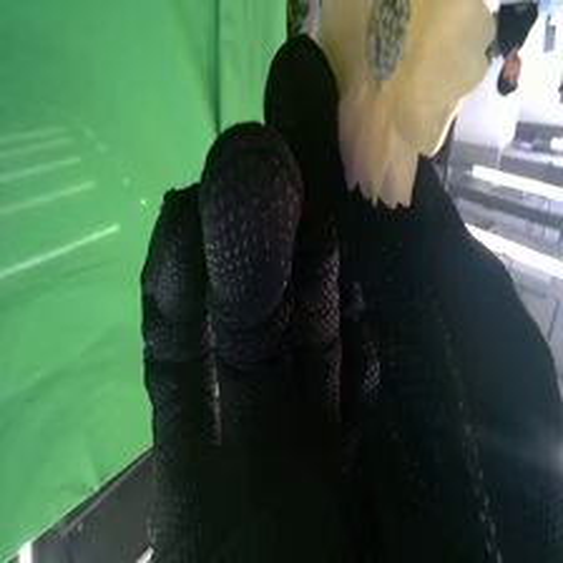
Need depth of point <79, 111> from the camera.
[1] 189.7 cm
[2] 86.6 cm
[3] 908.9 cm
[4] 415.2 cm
2
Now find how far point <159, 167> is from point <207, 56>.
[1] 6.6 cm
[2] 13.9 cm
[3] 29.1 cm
3
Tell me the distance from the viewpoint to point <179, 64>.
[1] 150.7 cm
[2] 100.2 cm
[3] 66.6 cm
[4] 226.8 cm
2
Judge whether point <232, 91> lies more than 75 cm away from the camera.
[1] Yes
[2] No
1
